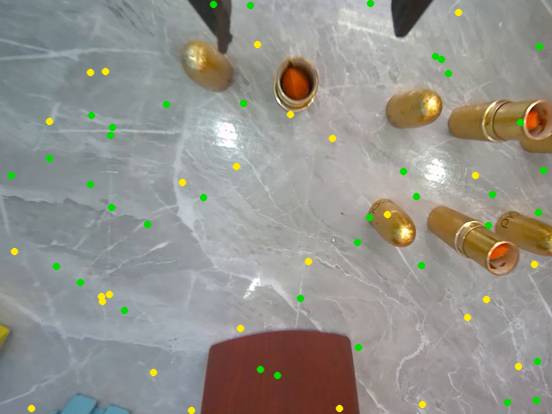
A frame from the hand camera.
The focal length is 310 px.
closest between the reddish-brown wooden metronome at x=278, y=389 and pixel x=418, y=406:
The reddish-brown wooden metronome at x=278, y=389.
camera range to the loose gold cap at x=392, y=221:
6.3 inches.
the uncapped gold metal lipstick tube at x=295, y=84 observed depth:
4.8 inches.
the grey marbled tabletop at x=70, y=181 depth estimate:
7.5 inches.
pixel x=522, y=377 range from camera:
8.5 inches.
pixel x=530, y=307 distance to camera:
8.0 inches.
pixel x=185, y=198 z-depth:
7.5 inches.
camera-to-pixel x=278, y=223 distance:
7.6 inches.
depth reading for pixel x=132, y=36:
6.8 inches.
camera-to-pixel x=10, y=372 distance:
8.6 inches.
